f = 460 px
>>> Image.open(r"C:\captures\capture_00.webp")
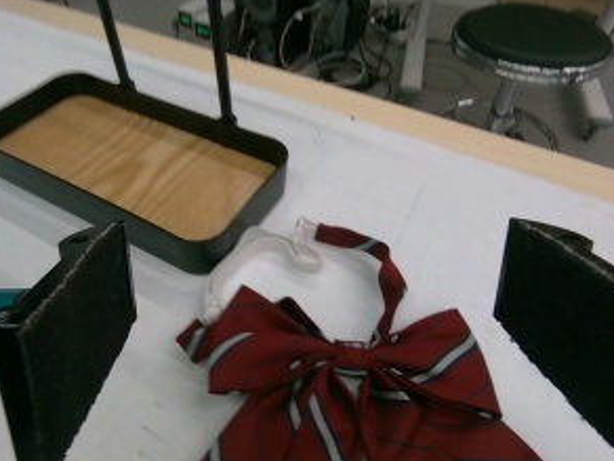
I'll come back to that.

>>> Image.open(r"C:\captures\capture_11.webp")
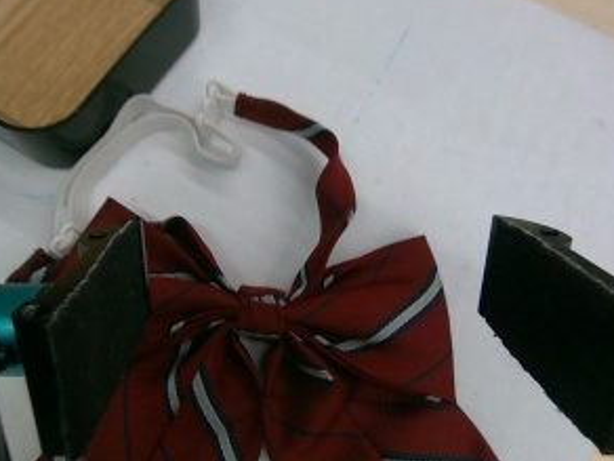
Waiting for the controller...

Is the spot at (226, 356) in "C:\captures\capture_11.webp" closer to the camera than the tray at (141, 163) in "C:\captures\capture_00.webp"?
Yes.
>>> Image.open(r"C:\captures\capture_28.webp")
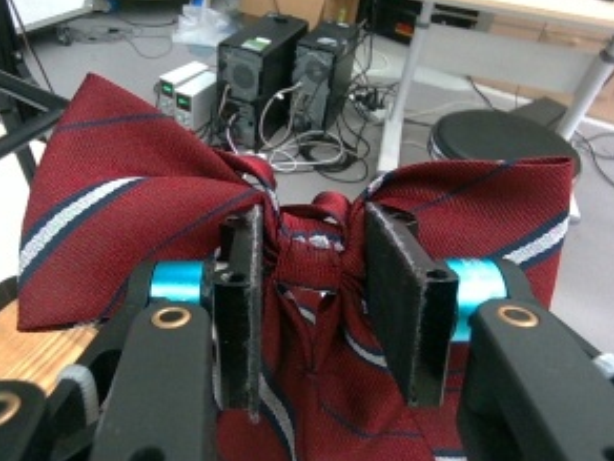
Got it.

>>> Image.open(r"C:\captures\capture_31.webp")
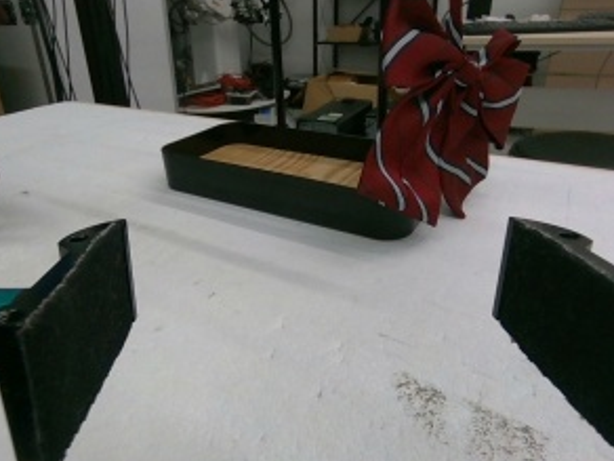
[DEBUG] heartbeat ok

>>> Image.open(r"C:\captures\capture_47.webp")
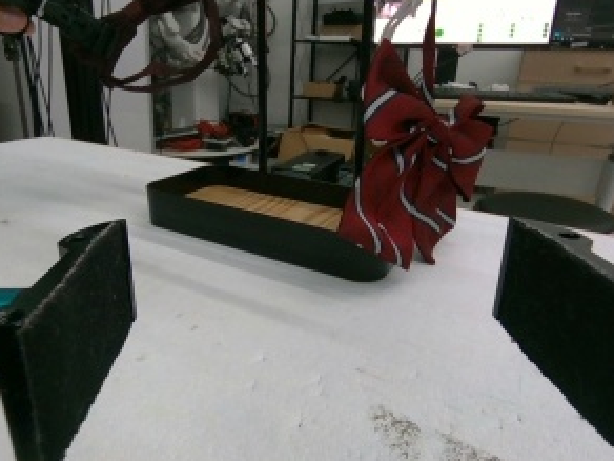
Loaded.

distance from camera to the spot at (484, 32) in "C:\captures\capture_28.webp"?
About 1.532 m.
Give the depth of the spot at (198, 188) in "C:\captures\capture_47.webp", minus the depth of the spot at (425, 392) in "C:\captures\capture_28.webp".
0.335 m.
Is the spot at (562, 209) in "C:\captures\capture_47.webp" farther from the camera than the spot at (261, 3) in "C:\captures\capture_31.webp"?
No.
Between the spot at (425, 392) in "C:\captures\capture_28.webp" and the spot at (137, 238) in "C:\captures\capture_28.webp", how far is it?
About 0.060 m.
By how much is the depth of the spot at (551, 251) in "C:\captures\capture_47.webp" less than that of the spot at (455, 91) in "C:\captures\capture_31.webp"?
0.180 m.
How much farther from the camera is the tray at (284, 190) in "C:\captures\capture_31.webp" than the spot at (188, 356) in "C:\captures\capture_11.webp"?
0.148 m.
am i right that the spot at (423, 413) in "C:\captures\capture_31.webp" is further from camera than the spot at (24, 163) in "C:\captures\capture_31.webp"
No.
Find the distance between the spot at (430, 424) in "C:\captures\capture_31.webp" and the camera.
About 0.160 m.
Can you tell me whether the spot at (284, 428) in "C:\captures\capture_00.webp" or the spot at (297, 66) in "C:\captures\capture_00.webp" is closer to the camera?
The spot at (284, 428) in "C:\captures\capture_00.webp".
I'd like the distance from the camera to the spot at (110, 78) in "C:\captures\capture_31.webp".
About 1.376 m.
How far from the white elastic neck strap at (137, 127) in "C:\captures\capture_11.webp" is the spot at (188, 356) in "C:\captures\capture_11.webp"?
About 0.087 m.
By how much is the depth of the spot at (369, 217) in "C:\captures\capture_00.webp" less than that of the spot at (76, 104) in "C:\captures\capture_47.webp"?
1.083 m.
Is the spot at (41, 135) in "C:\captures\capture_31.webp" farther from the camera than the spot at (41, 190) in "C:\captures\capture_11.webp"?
Yes.
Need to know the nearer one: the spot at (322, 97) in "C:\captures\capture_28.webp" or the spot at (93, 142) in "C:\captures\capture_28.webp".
The spot at (93, 142) in "C:\captures\capture_28.webp".
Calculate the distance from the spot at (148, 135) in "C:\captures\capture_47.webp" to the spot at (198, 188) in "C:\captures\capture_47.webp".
About 2.346 m.
